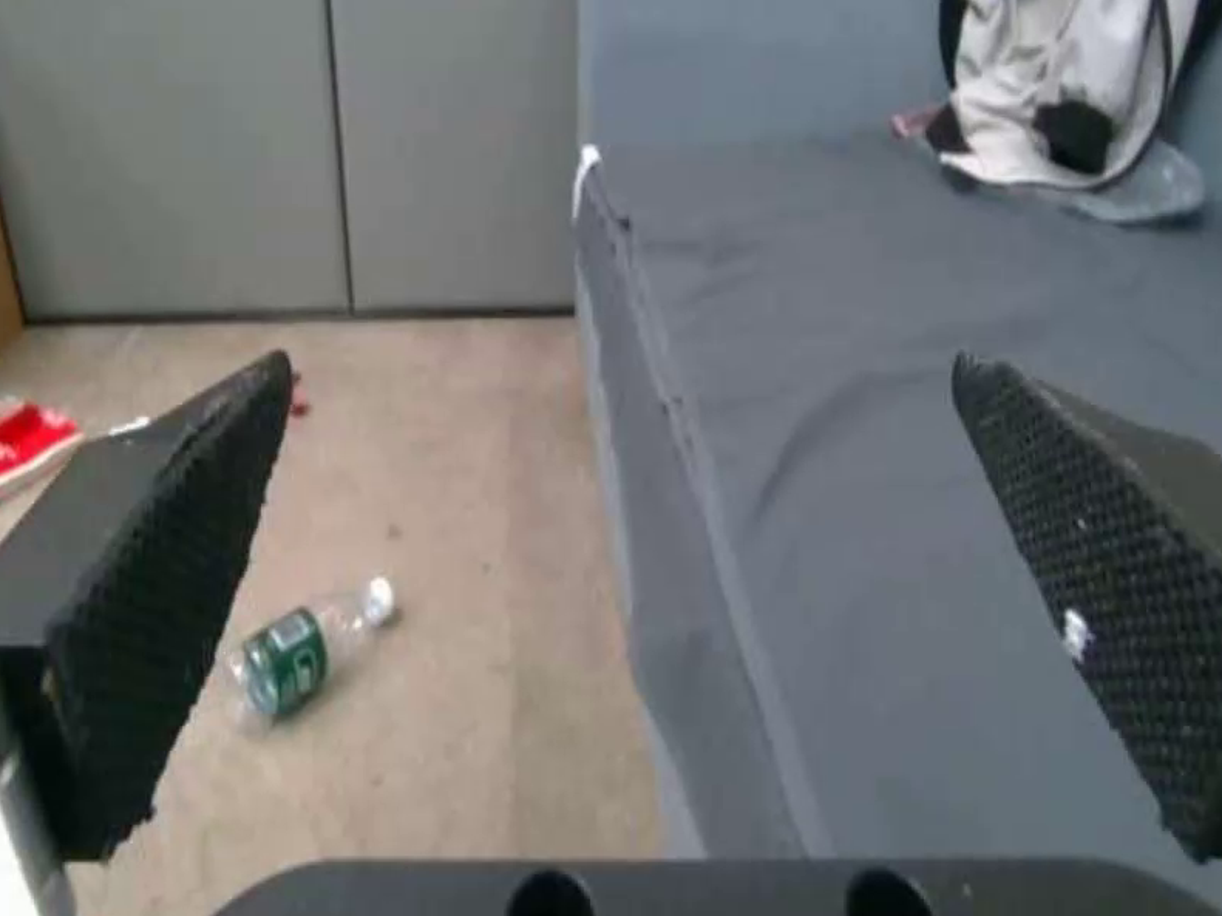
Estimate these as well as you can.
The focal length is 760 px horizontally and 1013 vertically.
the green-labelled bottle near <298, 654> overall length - 0.168 m
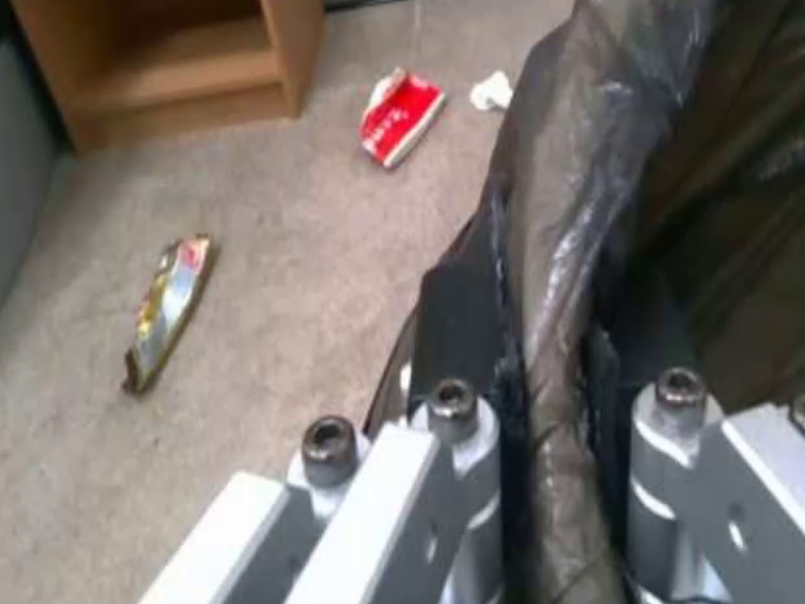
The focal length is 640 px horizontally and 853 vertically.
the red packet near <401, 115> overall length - 0.148 m
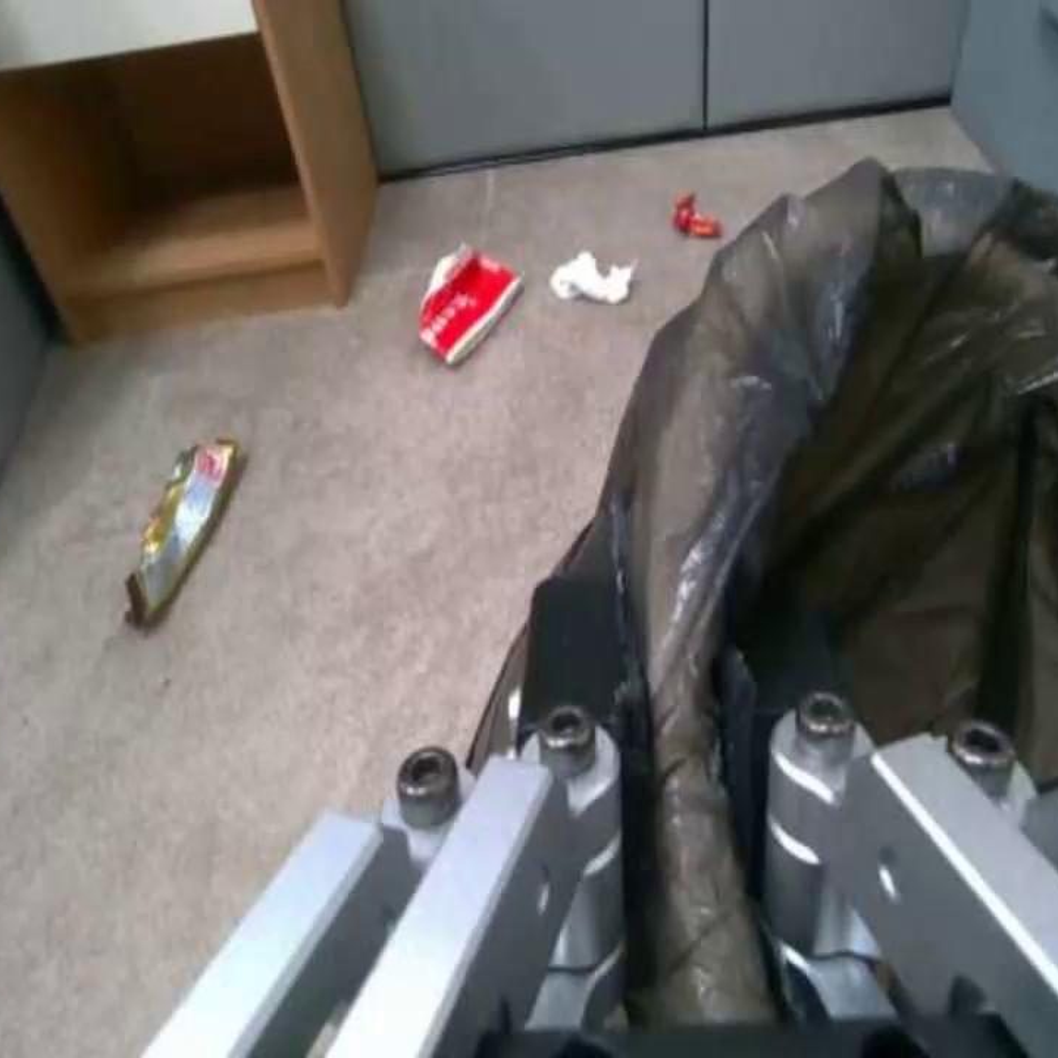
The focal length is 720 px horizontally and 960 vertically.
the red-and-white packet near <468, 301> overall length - 0.149 m
